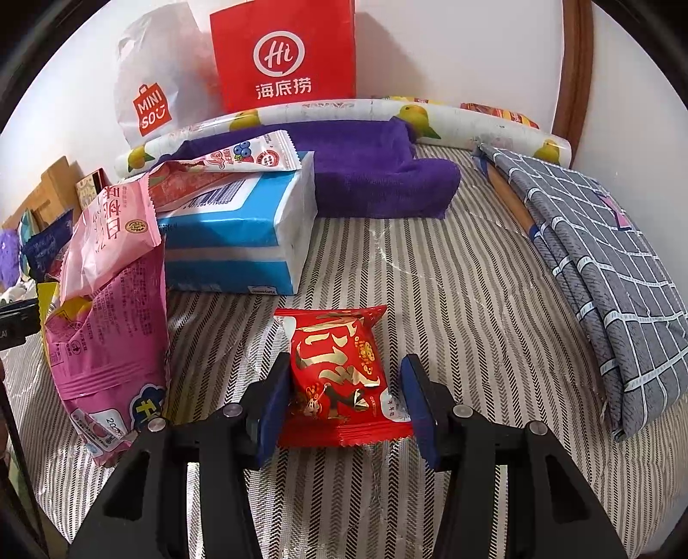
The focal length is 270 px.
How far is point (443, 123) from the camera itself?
311mm

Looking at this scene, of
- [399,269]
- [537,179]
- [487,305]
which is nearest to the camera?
[487,305]

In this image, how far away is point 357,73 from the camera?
1.258ft

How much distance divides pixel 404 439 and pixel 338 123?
376 millimetres

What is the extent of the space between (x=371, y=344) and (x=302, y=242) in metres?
0.087

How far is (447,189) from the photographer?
0.189 m

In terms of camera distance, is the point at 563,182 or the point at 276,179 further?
the point at 563,182

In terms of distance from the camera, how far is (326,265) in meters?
0.181

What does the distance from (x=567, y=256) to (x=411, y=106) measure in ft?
0.969

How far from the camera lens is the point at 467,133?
0.317 metres

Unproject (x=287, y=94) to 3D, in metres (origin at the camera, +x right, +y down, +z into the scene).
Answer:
(-0.101, -0.321, 0.332)

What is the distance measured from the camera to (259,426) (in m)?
0.069

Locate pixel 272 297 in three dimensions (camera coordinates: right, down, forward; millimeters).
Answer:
(-48, 3, 161)

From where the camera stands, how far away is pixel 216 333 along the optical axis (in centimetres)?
14.5

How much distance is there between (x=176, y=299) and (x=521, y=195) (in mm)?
302

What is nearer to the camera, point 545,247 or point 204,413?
point 204,413

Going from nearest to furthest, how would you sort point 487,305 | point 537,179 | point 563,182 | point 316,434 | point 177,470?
point 177,470, point 316,434, point 487,305, point 537,179, point 563,182

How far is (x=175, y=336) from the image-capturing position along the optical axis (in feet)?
0.462

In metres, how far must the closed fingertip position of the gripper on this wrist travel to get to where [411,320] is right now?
0.047

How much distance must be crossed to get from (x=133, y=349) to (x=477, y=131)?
0.454 meters

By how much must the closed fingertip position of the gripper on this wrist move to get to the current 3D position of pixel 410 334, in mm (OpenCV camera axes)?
(33, -13, 17)

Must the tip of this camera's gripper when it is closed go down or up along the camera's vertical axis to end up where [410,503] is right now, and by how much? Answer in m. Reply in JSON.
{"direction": "down", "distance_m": 0.057}

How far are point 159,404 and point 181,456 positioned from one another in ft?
0.144

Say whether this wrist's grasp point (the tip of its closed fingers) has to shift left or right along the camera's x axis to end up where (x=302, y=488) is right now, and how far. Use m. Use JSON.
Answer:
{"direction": "left", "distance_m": 0.022}

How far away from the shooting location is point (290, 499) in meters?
0.090

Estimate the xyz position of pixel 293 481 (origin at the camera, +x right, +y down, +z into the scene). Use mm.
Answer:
(-25, 86, 96)

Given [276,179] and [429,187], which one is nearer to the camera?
[276,179]
